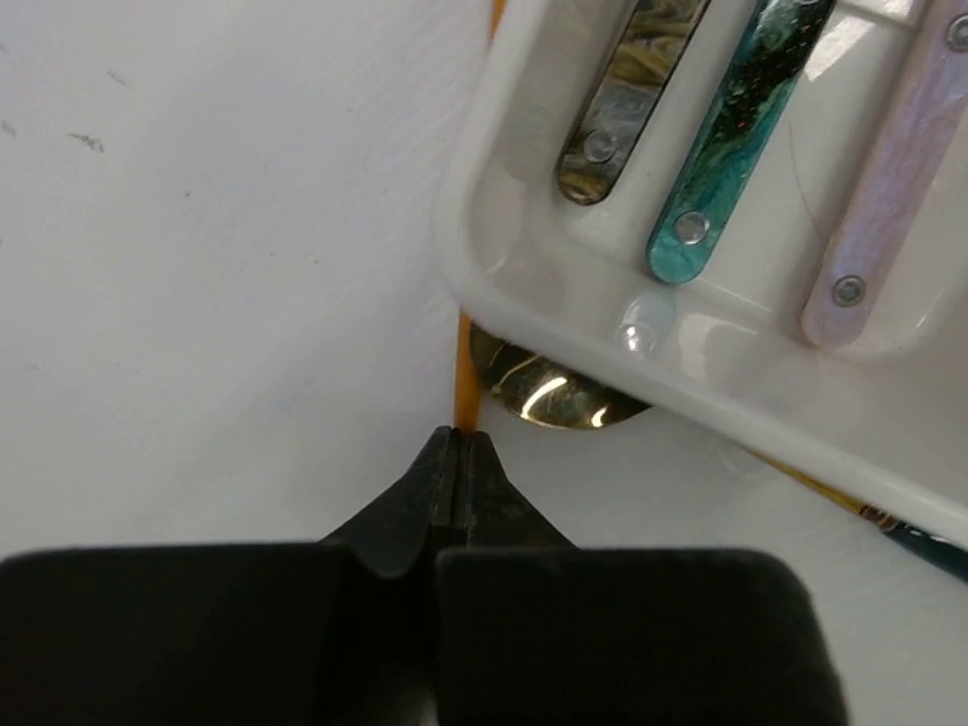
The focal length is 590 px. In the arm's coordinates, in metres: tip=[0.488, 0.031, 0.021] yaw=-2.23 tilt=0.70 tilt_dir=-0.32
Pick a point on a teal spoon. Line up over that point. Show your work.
Teal spoon: at (784, 29)
Where the gripper would land: (469, 430)
Gap right in the image ≈ 0.063 m
Gap up in the image ≈ 0.085 m
Image right, in the arm's axes = (cos(yaw), sin(yaw)) = (cos(-2.23), sin(-2.23)) = (-0.612, -0.790)
Image up, in the arm's axes = (-sin(yaw), cos(yaw)) = (0.790, -0.612)
Move = gap right × image right + gap up × image up = 0.063 × (-0.612, -0.790) + 0.085 × (0.790, -0.612) = (0.029, -0.102) m
New position = tip + move = (0.488, 0.031) + (0.029, -0.102) = (0.517, -0.071) m
Distance to move = √(0.029² + (-0.102)²) = 0.106 m
Lined up already (within 0.02 m)? 0.106 ≥ 0.02, so no
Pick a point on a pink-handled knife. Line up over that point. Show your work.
Pink-handled knife: at (929, 102)
Where the gripper would land: (469, 430)
Gap right in the image ≈ 0.089 m
Gap up in the image ≈ 0.073 m
Image right, in the arm's axes = (cos(yaw), sin(yaw)) = (cos(-2.23), sin(-2.23)) = (-0.612, -0.790)
Image up, in the arm's axes = (-sin(yaw), cos(yaw)) = (0.790, -0.612)
Move = gap right × image right + gap up × image up = 0.089 × (-0.612, -0.790) + 0.073 × (0.790, -0.612) = (0.003, -0.115) m
New position = tip + move = (0.488, 0.031) + (0.003, -0.115) = (0.491, -0.084) m
Distance to move = √(0.003² + (-0.115)²) = 0.115 m
Lined up already (within 0.02 m)? 0.115 ≥ 0.02, so no
